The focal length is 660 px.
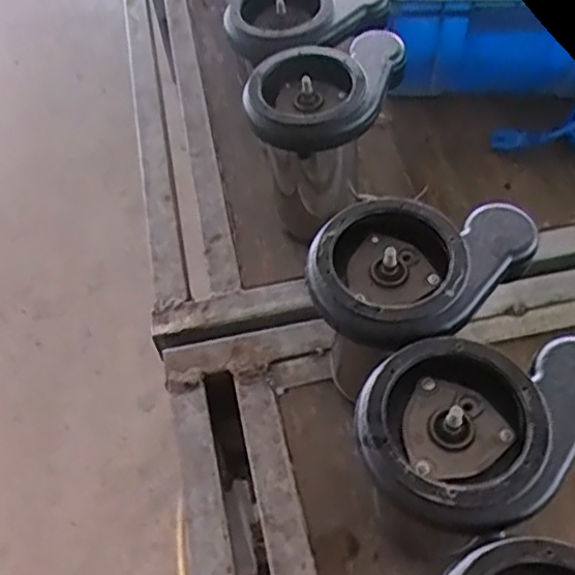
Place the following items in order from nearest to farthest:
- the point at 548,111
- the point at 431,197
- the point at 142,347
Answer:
the point at 431,197 < the point at 548,111 < the point at 142,347

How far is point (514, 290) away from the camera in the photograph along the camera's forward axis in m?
0.686

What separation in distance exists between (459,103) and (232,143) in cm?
31.2

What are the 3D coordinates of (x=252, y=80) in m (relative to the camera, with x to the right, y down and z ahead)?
(-0.034, -0.201, 0.633)

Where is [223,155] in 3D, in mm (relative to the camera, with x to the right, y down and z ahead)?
(-83, -173, 857)

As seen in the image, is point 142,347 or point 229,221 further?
point 142,347

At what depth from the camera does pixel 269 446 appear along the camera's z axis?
0.604 meters

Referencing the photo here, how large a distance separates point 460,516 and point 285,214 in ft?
1.451

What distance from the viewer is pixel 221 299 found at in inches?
27.48

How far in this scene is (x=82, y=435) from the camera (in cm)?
154.3

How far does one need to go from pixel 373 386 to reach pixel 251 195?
0.430m

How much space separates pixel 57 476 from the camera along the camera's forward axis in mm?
1431

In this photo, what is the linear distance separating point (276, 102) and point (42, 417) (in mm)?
1203

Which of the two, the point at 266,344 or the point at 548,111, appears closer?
the point at 266,344

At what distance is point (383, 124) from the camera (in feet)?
2.813

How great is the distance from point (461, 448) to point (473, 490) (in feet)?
0.144

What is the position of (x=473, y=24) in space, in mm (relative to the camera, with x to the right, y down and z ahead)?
(230, -326, 806)

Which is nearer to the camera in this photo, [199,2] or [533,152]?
[533,152]

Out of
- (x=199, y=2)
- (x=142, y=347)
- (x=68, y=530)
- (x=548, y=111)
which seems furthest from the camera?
(x=142, y=347)

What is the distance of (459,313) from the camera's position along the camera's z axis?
1.525 feet

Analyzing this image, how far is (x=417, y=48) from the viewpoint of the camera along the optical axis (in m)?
0.835

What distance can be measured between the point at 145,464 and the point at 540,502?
1.179 m

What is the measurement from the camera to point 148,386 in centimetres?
159.6
